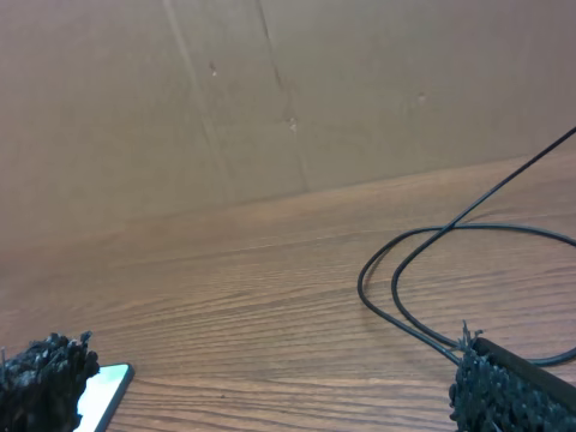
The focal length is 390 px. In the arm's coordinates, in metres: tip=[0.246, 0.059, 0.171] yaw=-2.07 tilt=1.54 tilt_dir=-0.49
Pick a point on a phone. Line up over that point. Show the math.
Phone: pixel (108, 383)
Where the gripper would land: below the image
Gap right in the image ≈ -0.217 m
Gap up in the image ≈ 0.186 m
Image right, in the arm's axes = (cos(yaw), sin(yaw)) = (cos(-2.07), sin(-2.07)) = (-0.479, -0.878)
Image up, in the arm's axes = (-sin(yaw), cos(yaw)) = (0.878, -0.479)
Move = gap right · image right + gap up · image up = -0.217 · (-0.479, -0.878) + 0.186 · (0.878, -0.479) = (0.267, 0.101) m
Goal = tip + move = (0.246, 0.059) + (0.267, 0.101) = (0.513, 0.160) m
Length of the move = √(0.267² + 0.101²) = 0.285 m
Already lined up (within 0.02 m)? 0.285 ≥ 0.02, so no
